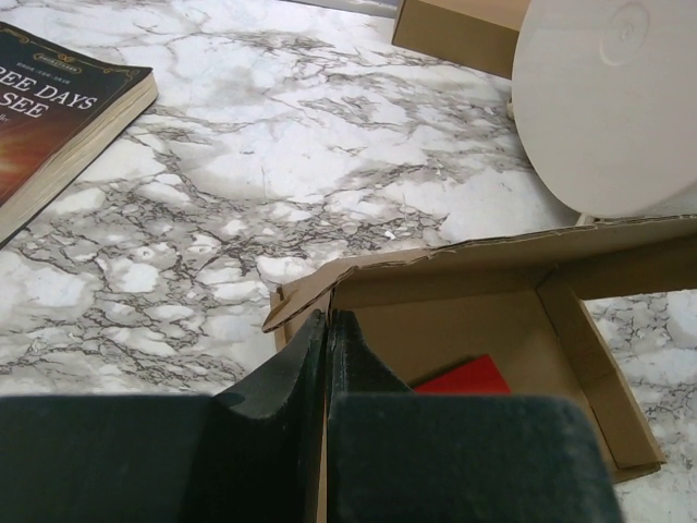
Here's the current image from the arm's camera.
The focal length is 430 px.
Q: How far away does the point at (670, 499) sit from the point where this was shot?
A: Approximately 25.7 cm.
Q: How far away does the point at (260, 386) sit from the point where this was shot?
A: Approximately 8.2 cm.
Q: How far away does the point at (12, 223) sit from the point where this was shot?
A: Approximately 25.3 cm.
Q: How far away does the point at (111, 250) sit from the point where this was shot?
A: Approximately 26.6 cm.
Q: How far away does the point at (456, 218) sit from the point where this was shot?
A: Approximately 34.2 cm.
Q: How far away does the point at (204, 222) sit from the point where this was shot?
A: Approximately 29.1 cm.
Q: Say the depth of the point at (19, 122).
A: Approximately 28.5 cm.
